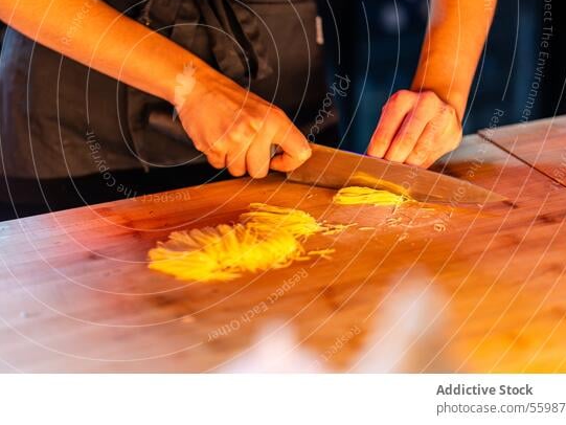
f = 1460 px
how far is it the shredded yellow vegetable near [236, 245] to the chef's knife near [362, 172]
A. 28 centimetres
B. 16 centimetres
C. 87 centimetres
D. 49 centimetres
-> B. 16 centimetres
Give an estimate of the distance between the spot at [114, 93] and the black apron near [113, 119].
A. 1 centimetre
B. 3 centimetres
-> B. 3 centimetres
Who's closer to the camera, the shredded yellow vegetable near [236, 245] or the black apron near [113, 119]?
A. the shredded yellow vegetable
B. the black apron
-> A. the shredded yellow vegetable
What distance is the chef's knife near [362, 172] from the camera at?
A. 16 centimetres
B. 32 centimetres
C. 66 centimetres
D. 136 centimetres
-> D. 136 centimetres
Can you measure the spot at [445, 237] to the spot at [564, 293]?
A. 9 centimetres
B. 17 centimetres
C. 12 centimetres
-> C. 12 centimetres
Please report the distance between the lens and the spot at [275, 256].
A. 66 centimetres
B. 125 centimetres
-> B. 125 centimetres
